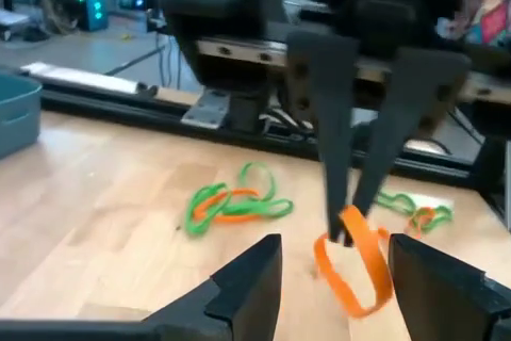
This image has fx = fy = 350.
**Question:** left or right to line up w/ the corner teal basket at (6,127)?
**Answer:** left

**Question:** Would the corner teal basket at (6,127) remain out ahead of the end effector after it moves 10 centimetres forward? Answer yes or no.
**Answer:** yes

